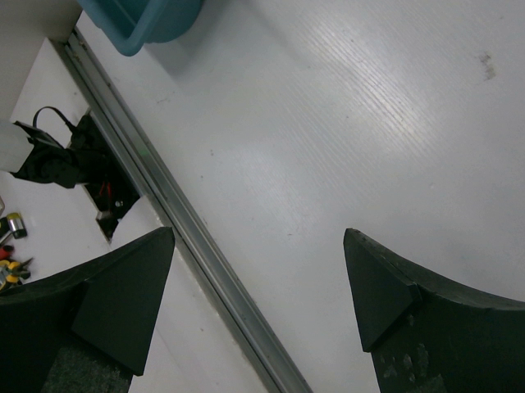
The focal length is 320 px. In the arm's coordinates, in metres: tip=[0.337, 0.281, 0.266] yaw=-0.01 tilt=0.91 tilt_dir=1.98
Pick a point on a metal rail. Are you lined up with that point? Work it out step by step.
Metal rail: at (152, 179)
Spot straight below the gripper: (368, 198)
Gap right in the picture ≈ -0.349 m
Gap up in the picture ≈ 0.020 m
Picture right, in the arm's axes = (cos(yaw), sin(yaw)) = (cos(-0.01), sin(-0.01)) = (1.000, -0.010)
Picture up, in the arm's axes = (-sin(yaw), cos(yaw)) = (0.010, 1.000)
Move = gap right × picture right + gap up × picture up = -0.349 × (1.000, -0.010) + 0.020 × (0.010, 1.000) = (-0.349, 0.023) m
Target = tip + move = (0.337, 0.281) + (-0.349, 0.023) = (-0.012, 0.304) m
Length of the move = √((-0.349)² + 0.023²) = 0.350 m
Lined up (within 0.02 m)? 0.350 ≥ 0.02, so no
